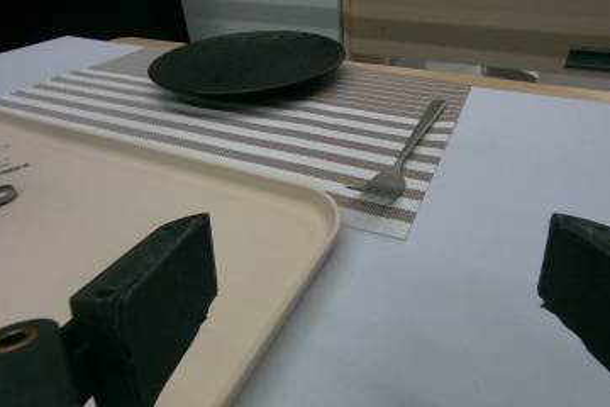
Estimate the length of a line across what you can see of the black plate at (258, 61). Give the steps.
Physical span ≈ 20.1 cm
Opposite edges: (150, 77), (343, 49)
Span in pixels = √((343 − 150)² + (77 − 49)²) = 195 px
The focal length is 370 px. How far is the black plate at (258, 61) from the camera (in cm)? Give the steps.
Distance = focal length × physical span / span in pixels = 370 × 20.1 / 195 = 38.1 cm
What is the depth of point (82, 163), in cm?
27.0
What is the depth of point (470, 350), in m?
0.154
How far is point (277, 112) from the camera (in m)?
0.335
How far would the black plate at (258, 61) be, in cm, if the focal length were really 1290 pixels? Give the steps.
Distance = focal length × physical span / span in pixels = 1290 × 20.1 / 195 = 133.0 cm
